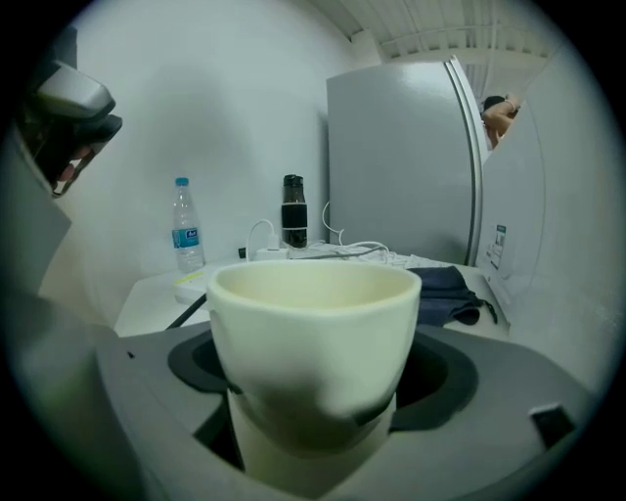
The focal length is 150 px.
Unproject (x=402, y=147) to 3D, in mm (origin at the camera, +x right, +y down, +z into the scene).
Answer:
(281, -328, 375)

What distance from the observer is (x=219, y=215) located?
370 millimetres

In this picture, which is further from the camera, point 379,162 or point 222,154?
point 379,162

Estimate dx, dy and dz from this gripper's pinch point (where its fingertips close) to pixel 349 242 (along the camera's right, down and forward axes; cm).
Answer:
(13.8, -8.2, 43.4)

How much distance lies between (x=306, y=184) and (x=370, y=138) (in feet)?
0.988

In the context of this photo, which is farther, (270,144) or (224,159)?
(270,144)

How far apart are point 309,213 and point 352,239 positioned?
0.220m

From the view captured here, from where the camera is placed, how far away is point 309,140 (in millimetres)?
560

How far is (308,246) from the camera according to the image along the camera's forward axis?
0.553 meters

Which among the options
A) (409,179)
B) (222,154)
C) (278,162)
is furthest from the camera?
(278,162)

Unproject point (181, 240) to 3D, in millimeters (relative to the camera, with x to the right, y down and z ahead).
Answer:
(-297, -22, 264)

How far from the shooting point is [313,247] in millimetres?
530

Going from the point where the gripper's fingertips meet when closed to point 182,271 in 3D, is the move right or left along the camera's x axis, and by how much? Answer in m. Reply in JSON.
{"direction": "left", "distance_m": 0.304}

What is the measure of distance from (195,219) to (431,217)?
65.8 cm

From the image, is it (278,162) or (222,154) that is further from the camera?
(278,162)

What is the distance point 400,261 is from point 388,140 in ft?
1.291

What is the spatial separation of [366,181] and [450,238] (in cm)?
33.0

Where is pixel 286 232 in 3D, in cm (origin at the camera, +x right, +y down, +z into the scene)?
(-9.9, -6.2, 50.9)

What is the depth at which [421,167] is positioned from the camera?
1.196 feet

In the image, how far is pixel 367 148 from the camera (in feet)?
1.412

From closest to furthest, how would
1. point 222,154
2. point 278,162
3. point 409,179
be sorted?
point 222,154 < point 409,179 < point 278,162

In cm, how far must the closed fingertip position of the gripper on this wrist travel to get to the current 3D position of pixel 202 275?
28.3

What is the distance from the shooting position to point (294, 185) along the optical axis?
46.8 cm

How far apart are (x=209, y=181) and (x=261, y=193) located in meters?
0.165

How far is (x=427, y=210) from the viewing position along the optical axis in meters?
0.385

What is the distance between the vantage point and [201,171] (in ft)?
1.014
